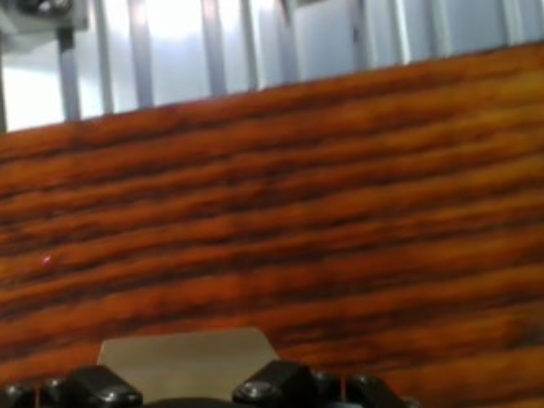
In this image, is point (107, 30) over 40 inches away from the camera? Yes or no?
Answer: No
In this image, is point (221, 229) over 20 inches away from the camera? Yes or no?
Answer: No
In this image, is point (86, 194) over 7 inches away from the camera? Yes or no?
Answer: Yes
In this image, is point (255, 219) over 20 inches away from the camera? Yes or no?
Answer: No
In this image, is point (505, 117) over 9 inches away from the camera? Yes or no?
Answer: Yes
